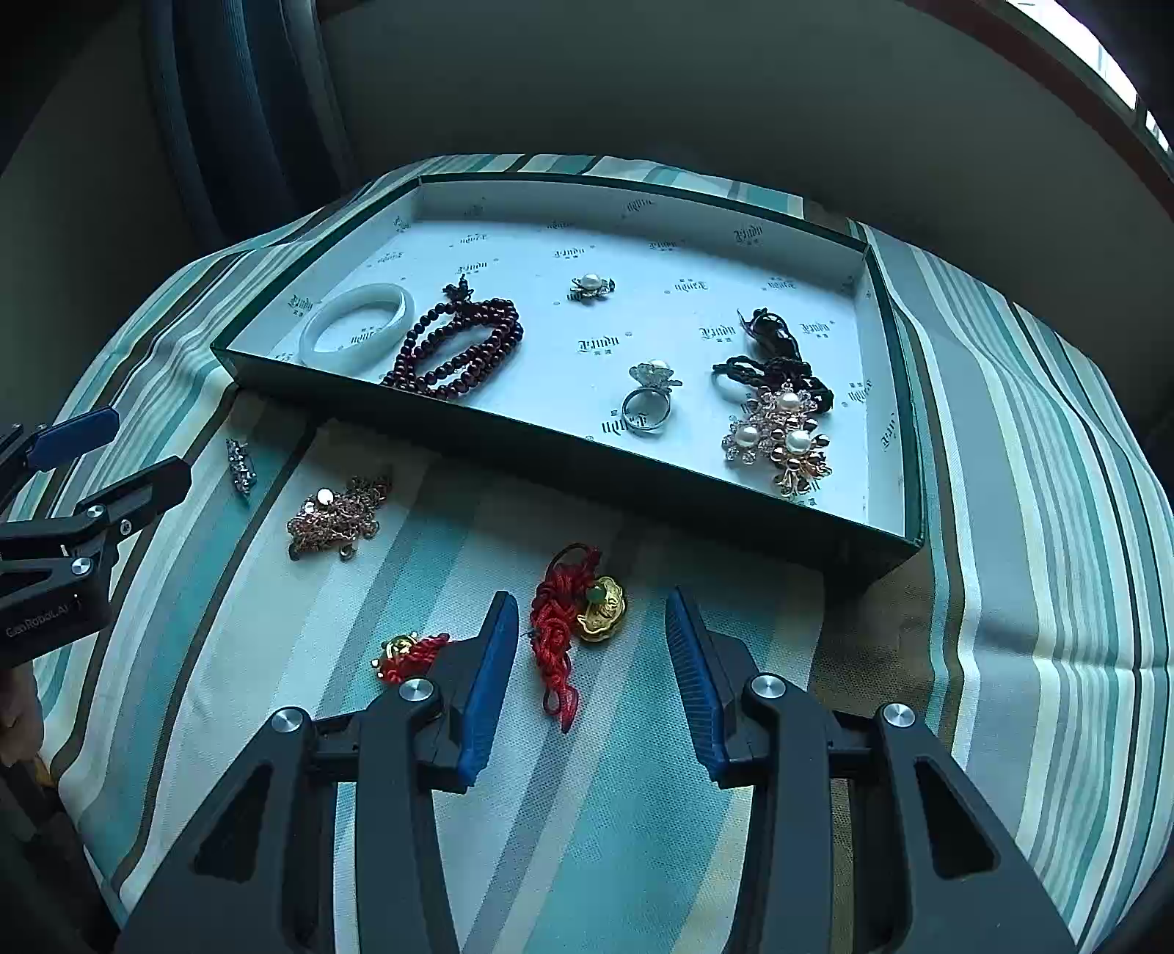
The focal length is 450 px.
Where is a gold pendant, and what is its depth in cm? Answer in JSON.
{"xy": [596, 624], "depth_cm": 13.1}
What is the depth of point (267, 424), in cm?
18.4
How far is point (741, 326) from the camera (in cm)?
20.9
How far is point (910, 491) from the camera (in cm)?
12.4
